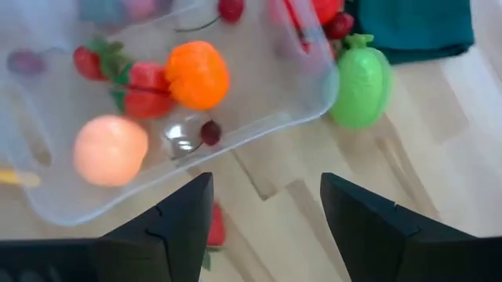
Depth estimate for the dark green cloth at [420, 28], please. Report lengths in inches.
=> About 9.3 in.
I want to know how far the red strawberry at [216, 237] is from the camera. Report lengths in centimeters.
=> It's about 21.0 cm away.
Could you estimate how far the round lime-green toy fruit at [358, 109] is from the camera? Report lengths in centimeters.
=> About 20.2 cm.
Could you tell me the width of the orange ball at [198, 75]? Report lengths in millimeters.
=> Maybe 45 mm.
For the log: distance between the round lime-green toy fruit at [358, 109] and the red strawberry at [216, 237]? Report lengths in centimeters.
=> ~15.5 cm
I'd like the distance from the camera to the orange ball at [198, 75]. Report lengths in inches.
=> 7.1 in from the camera.
